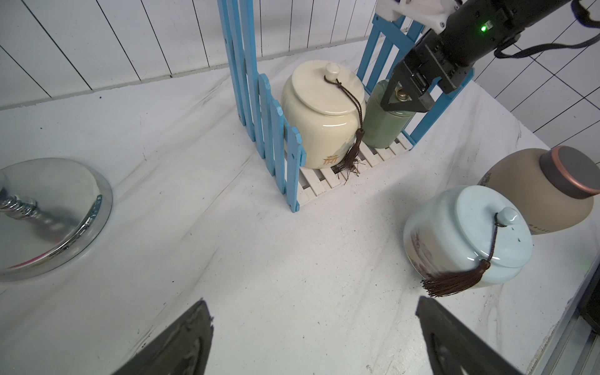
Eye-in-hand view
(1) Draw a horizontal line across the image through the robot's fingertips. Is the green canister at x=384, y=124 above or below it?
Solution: Above
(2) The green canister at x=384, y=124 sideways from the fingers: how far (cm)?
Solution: Right by 12.4 cm
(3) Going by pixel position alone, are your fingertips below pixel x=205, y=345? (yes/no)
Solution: No
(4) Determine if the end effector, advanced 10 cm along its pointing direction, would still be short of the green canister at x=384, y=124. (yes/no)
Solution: Yes
